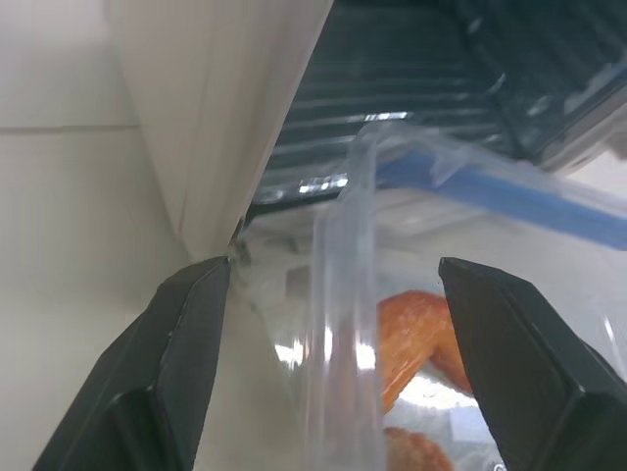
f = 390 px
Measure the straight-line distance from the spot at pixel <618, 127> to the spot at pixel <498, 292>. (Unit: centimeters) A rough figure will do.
Looks like 24 cm.
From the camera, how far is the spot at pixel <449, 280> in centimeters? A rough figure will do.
It's 10 cm away.
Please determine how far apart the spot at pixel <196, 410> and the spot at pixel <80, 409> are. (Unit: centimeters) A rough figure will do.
Estimated: 2 cm.
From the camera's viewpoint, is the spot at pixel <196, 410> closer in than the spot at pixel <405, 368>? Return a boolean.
true
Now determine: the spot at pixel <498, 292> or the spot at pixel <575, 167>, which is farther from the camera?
My answer is the spot at pixel <575, 167>.
